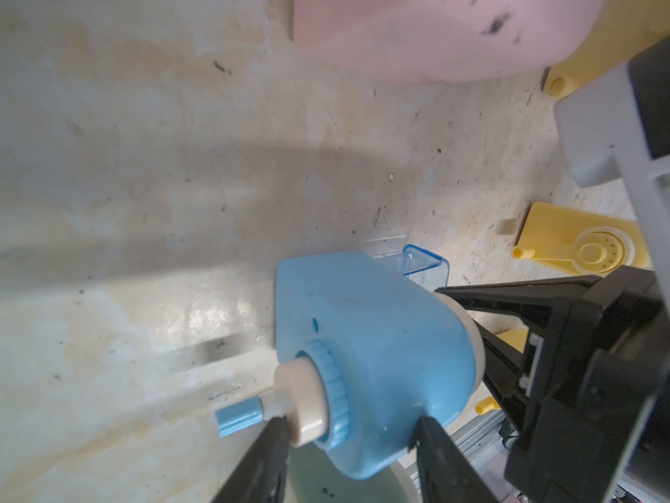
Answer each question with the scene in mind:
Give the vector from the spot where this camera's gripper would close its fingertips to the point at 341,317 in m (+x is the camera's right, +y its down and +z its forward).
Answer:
(0.000, -0.031, 0.004)

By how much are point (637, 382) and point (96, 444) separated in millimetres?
199

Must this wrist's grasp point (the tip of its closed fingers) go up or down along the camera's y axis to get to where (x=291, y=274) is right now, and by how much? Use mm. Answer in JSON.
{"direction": "up", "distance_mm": 43}

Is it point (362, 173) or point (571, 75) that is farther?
point (571, 75)

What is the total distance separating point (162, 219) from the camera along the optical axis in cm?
10.5

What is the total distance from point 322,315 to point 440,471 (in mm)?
55

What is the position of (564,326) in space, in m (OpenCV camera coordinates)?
(0.088, 0.027, 0.105)

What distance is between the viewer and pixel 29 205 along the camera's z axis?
85 mm

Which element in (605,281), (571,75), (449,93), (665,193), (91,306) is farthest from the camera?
(571,75)

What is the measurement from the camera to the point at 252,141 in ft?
0.365

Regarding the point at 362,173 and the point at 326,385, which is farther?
the point at 362,173

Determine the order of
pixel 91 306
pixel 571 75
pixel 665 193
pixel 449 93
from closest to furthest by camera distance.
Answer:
pixel 665 193 → pixel 91 306 → pixel 449 93 → pixel 571 75

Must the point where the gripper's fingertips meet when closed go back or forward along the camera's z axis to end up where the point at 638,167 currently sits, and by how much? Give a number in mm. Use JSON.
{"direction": "back", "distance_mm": 19}

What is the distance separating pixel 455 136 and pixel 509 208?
9.6 centimetres

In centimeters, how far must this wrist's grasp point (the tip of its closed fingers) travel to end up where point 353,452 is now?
1.0

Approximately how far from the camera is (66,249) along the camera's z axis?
0.306 feet

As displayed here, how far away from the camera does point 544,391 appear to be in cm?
10.6

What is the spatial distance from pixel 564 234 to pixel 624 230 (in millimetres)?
35

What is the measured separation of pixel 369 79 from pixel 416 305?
94 mm

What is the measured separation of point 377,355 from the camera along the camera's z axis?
8.9 centimetres

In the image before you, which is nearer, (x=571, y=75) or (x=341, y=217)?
(x=341, y=217)

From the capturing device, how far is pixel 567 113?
0.087m

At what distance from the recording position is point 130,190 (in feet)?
0.318

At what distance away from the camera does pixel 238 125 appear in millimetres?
107

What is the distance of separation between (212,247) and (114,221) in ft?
0.106

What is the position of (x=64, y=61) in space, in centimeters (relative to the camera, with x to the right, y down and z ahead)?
(-7.4, -4.9, 8.0)

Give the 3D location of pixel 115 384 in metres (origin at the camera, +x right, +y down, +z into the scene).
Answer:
(-0.090, 0.051, 0.115)
